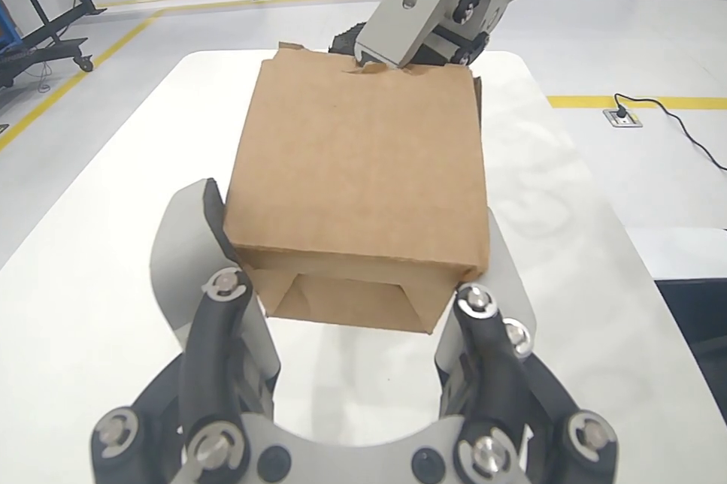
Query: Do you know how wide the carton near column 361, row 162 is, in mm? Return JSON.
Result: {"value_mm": 79}
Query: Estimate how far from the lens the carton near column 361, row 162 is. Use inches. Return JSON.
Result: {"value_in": 4.5}
